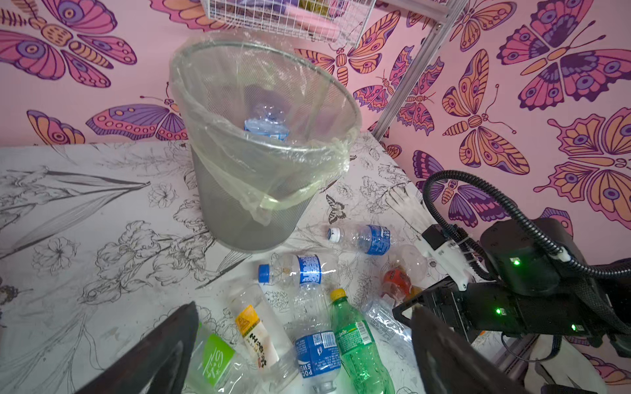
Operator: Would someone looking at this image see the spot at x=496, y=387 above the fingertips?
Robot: no
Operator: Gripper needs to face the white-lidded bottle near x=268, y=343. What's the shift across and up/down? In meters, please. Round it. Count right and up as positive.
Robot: (-0.05, -0.24)
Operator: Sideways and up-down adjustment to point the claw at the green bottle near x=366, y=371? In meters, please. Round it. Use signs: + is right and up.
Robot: (+0.09, -0.29)
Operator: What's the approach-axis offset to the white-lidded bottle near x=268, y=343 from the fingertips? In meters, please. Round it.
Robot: 0.13
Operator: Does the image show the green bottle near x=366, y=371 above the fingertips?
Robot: no
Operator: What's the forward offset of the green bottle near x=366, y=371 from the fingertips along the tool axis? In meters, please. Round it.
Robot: 0.12
